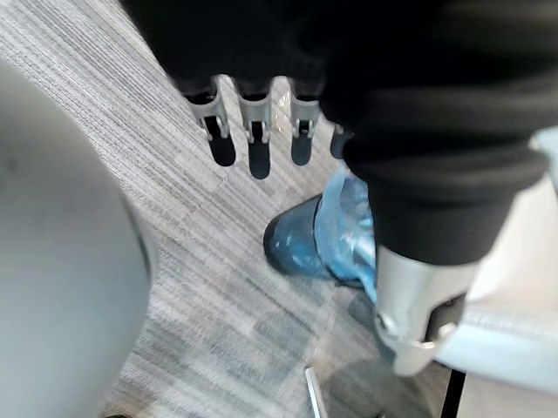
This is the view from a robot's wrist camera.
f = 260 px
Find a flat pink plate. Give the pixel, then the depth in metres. I can't answer that: there isn't a flat pink plate in the photo.
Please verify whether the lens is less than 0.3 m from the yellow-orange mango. No yellow-orange mango in view, so I can't say.
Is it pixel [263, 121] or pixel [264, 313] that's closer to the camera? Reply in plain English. Of pixel [263, 121] and pixel [264, 313], the camera is closer to pixel [263, 121].
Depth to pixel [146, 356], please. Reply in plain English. In camera coordinates, pixel [146, 356] has a depth of 0.490 m.
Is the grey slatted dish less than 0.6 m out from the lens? I'd need a view that shows the grey slatted dish, and this one doesn't.
